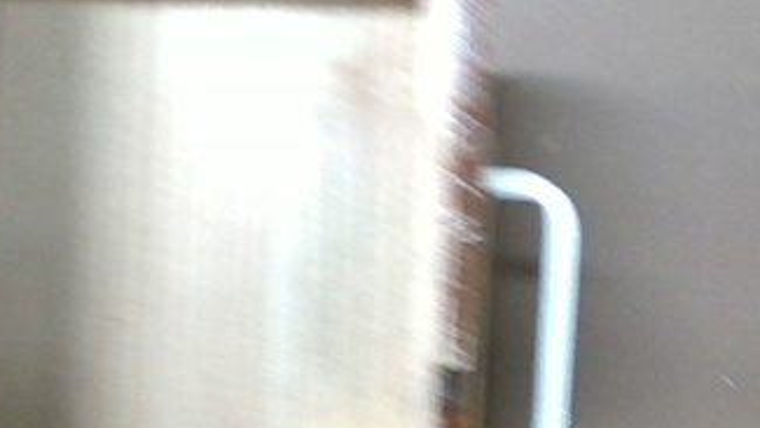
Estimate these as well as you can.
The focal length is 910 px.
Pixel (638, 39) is 0.0 centimetres above the table.
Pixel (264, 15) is 14.4 centimetres above the table.
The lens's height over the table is 44.7 centimetres.
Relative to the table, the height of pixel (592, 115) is 0.0 centimetres.
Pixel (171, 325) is 14.5 centimetres above the table.
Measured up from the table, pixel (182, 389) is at 14.3 centimetres.
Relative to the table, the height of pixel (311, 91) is 14.3 centimetres.
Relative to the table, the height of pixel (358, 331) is 14.2 centimetres.
